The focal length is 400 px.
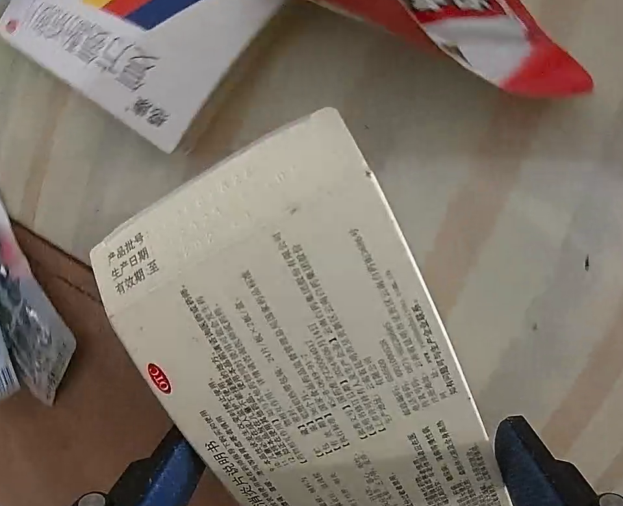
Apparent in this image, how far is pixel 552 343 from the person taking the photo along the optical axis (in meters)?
0.10

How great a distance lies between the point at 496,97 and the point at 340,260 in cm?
7.0

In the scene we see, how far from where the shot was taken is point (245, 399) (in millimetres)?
85

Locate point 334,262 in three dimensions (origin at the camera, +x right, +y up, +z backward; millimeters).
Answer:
(4, -2, -78)

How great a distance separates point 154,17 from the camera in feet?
0.36

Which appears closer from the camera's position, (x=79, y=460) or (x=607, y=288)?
(x=607, y=288)

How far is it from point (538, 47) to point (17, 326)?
0.693 ft

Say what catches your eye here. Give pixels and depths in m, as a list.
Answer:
- cream medicine box (302,351): 0.082 m

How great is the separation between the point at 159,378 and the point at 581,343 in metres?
0.12

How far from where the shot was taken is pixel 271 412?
8.5 cm

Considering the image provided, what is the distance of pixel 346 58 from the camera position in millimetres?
107

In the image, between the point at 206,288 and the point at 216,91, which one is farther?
the point at 216,91

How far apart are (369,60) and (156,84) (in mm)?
66

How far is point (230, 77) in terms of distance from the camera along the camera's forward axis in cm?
11.3

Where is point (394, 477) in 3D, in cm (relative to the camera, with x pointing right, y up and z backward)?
(2.0, -5.6, -8.8)

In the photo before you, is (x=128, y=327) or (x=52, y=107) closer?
(x=128, y=327)

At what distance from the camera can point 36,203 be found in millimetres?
132

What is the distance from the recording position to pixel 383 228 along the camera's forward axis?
77mm
